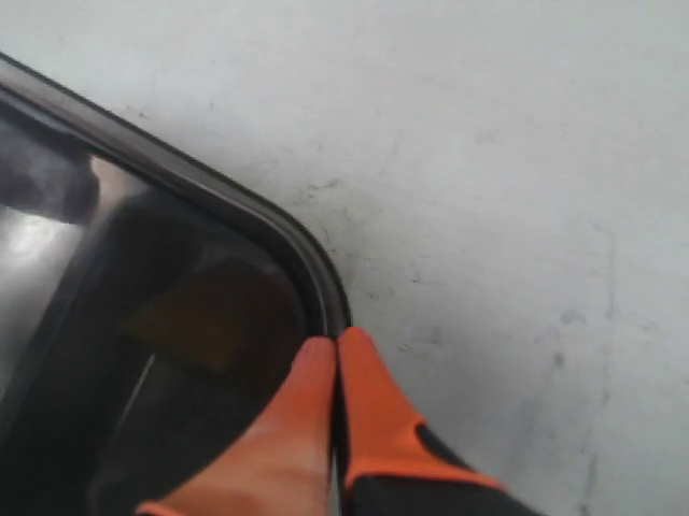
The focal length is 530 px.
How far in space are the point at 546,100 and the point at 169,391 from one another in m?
0.168

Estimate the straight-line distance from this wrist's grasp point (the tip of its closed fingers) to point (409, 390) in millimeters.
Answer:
71

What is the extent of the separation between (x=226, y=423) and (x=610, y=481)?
0.128 meters

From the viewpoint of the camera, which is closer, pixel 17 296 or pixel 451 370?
pixel 451 370

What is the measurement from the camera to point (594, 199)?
0.577 ft

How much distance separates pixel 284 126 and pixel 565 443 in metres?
0.146

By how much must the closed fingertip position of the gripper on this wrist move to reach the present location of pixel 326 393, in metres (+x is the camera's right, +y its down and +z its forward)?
(-0.002, -0.005, -0.030)

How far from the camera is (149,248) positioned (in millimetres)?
196

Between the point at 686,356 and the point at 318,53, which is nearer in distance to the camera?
the point at 686,356

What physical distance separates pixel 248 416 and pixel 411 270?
78 millimetres

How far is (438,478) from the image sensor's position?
0.067 m

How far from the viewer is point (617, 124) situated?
0.177 meters

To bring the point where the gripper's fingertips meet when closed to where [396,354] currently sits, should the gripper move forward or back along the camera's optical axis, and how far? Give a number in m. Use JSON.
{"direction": "forward", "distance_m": 0.065}

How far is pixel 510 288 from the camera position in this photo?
17.9cm

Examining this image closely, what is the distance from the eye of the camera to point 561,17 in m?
0.184

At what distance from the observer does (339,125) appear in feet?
0.649

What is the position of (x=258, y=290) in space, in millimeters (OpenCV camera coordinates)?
(-30, 19, 187)

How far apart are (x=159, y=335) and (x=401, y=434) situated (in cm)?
13.9

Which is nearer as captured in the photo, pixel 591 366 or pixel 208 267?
pixel 591 366

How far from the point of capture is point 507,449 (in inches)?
6.87

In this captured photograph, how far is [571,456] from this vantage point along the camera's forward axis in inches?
6.70

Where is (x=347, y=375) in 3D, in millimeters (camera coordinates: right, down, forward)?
(1, 25, 96)

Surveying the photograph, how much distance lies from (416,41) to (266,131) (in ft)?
0.213

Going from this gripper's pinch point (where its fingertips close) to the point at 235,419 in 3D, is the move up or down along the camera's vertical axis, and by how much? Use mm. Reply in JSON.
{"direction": "down", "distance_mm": 34}

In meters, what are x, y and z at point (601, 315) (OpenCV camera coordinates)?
(0.083, 0.026, 0.172)
